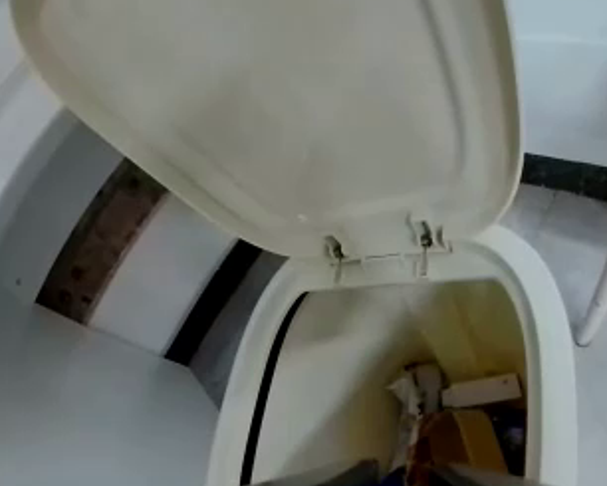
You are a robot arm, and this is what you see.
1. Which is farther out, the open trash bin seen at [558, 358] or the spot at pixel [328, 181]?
The spot at pixel [328, 181].
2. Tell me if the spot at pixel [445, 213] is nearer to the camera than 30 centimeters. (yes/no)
Yes.
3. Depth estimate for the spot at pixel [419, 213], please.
Roughly 16.9 centimeters.
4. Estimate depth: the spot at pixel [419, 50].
Roughly 10.2 centimeters.
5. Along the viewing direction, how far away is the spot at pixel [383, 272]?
Roughly 19.7 centimeters.
